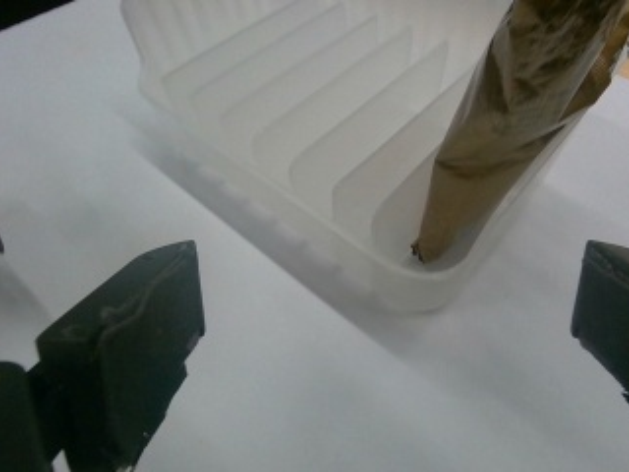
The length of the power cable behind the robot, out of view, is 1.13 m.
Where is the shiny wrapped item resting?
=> It is standing in one end of the ribbed tray.
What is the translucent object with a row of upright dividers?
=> A plastic tray
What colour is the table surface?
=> The table surface is white.
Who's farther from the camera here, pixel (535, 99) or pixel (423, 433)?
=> pixel (423, 433)
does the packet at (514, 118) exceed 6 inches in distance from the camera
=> no
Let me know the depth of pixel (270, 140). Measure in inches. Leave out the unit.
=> 8.3
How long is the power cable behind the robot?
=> 1.13 m
